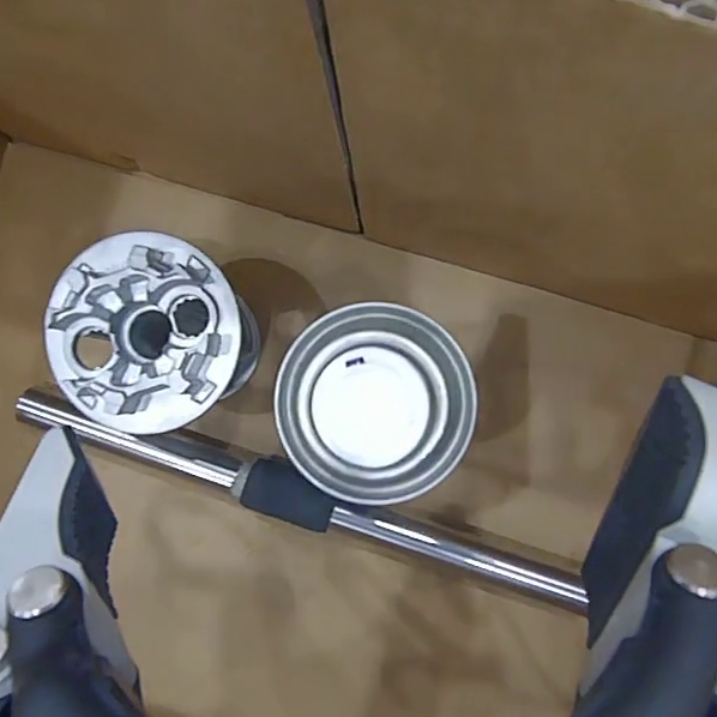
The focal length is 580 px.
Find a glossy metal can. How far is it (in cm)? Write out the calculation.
Location: (375, 420)
Edge pixels: (375, 302), (375, 506)
Span in the image = 506 - 302 = 204 px
True span ~ 4.1 cm
Depth = focal length * true span / span in the image = 580 * 4.1 / 204 = 11.7 cm
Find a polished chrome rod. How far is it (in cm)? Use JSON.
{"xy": [458, 550], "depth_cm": 20.5}
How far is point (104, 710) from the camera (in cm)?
6.6
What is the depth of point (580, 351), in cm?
21.2
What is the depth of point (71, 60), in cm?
12.8
